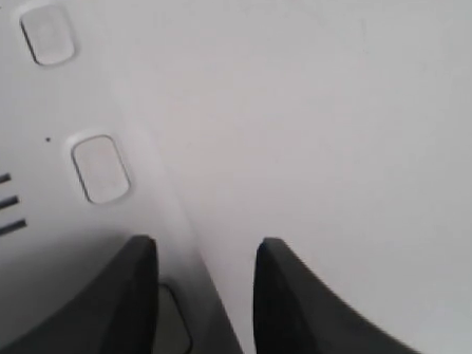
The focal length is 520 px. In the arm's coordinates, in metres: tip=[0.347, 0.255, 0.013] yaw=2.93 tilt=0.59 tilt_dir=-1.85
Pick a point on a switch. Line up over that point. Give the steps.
Switch: at (171, 327)
Going straight down, the gripper lands at: (203, 304)
Offset right in the picture ≈ -0.007 m
Offset up in the picture ≈ -0.005 m
Picture right, in the arm's axes = (cos(yaw), sin(yaw)) = (cos(2.93), sin(2.93)) = (-0.978, 0.210)
Picture up, in the arm's axes = (-sin(yaw), cos(yaw)) = (-0.210, -0.978)
Move = offset right × picture right + offset up × picture up = -0.007 × (-0.978, 0.210) + (-0.005) × (-0.210, -0.978) = (0.008, 0.003) m
Goal = tip + move = (0.347, 0.255) + (0.008, 0.003) = (0.355, 0.258) m
Distance to move = √(0.008² + 0.003²) = 0.009 m
Lined up to begin with (within 0.02 m)? 0.009 < 0.02, so yes
